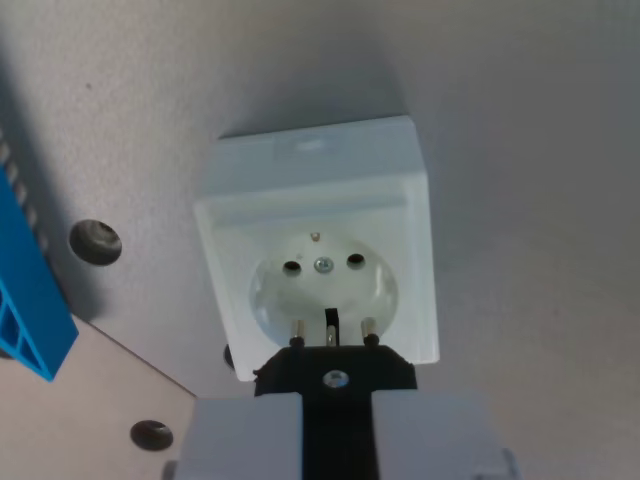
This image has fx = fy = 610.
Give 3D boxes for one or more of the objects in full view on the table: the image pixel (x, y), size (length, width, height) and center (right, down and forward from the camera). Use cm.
1. white power socket: [293, 226]; [5.9, 5.8, 4.9]; [0.1, 0.0, 18.3] cm

